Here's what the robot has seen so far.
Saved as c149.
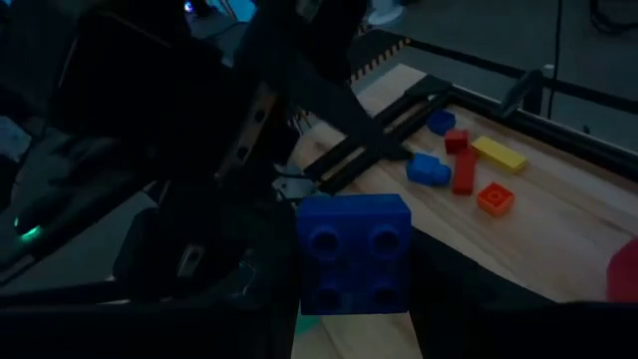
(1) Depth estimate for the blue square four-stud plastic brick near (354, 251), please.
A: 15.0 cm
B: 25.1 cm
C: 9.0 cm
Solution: C: 9.0 cm
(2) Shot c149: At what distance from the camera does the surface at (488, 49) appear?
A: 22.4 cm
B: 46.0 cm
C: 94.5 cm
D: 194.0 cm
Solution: D: 194.0 cm
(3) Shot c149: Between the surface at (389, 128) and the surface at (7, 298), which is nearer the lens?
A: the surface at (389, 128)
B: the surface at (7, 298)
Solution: B: the surface at (7, 298)
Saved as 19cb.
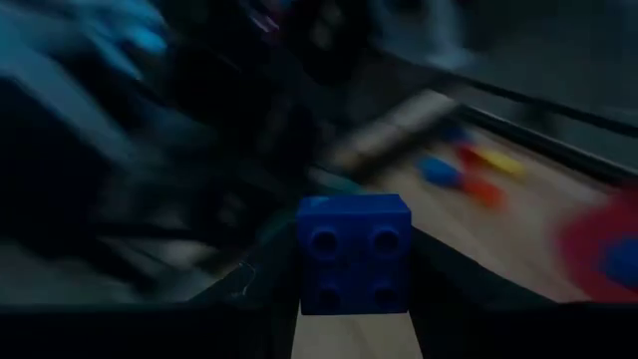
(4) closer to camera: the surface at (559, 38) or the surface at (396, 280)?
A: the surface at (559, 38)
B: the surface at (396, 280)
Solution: B: the surface at (396, 280)
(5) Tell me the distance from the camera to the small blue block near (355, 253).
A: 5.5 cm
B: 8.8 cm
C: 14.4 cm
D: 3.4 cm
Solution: B: 8.8 cm
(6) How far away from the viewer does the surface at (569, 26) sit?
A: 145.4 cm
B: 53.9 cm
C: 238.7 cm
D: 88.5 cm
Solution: C: 238.7 cm
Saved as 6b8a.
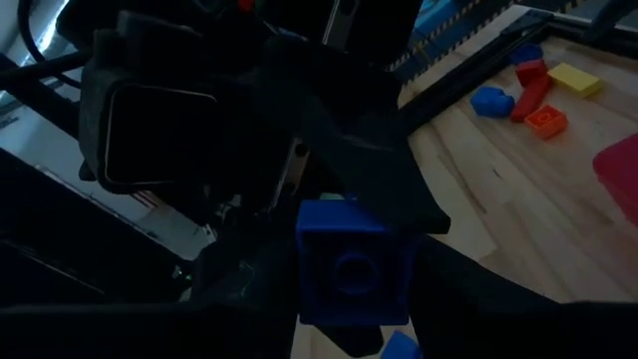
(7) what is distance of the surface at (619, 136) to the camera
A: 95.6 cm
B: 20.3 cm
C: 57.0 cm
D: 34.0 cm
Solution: D: 34.0 cm
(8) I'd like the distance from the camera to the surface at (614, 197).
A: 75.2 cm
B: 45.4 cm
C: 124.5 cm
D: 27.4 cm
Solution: D: 27.4 cm
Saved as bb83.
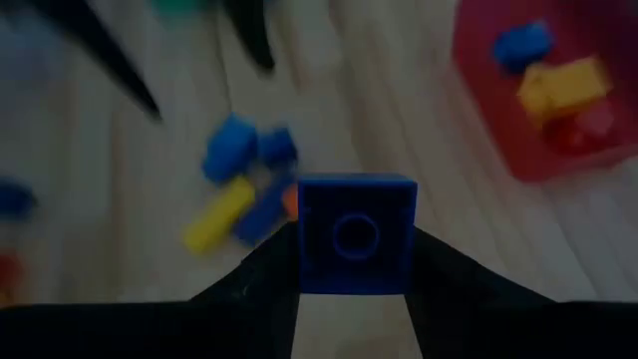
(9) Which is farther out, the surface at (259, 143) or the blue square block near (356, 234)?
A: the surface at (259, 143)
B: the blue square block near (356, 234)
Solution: A: the surface at (259, 143)
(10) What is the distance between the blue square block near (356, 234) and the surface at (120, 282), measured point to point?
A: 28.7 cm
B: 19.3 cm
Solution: A: 28.7 cm
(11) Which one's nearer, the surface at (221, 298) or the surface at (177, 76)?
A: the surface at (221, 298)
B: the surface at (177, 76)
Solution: A: the surface at (221, 298)
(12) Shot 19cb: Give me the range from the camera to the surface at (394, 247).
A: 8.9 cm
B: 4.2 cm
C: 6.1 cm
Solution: A: 8.9 cm
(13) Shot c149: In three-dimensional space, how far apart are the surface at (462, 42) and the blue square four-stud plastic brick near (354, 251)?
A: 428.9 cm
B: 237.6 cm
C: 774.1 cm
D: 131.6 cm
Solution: B: 237.6 cm
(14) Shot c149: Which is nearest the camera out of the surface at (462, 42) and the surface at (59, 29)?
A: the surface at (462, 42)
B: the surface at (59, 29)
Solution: B: the surface at (59, 29)
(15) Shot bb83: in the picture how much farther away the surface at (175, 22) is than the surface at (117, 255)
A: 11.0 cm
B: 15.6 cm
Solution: A: 11.0 cm
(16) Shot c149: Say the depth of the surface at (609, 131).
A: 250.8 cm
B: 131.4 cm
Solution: B: 131.4 cm
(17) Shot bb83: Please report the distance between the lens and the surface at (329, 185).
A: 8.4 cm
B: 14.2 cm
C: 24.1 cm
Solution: A: 8.4 cm
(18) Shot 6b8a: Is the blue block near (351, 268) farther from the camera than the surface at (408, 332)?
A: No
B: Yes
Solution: A: No
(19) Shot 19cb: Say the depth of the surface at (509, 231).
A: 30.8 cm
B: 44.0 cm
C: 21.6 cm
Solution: B: 44.0 cm
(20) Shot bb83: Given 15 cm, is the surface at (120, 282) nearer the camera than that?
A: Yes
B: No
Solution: B: No
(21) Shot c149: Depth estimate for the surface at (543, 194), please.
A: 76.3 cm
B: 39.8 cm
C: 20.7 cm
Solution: B: 39.8 cm
